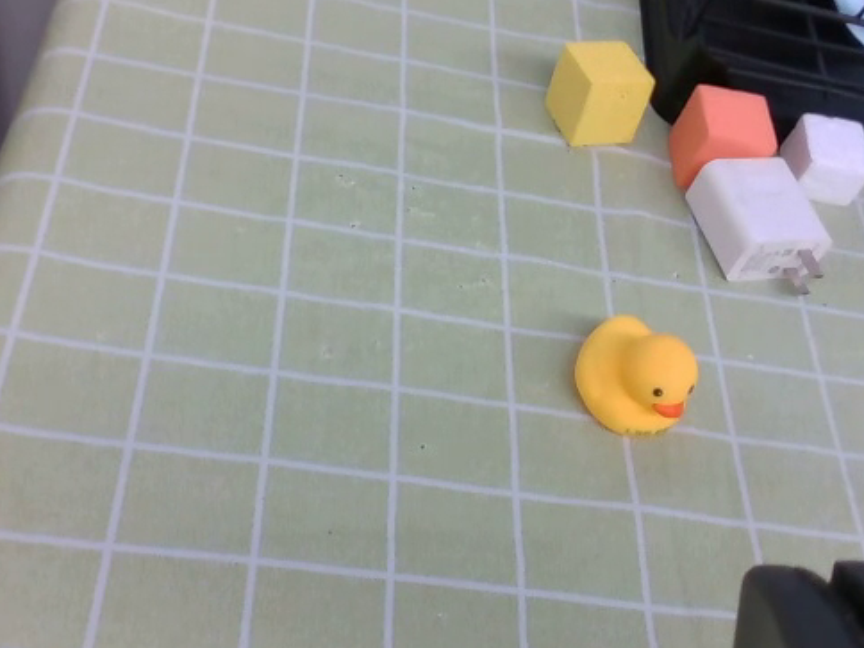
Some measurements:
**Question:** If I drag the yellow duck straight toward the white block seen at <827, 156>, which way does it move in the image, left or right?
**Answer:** right

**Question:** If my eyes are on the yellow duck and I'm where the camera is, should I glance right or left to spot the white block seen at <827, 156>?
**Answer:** right

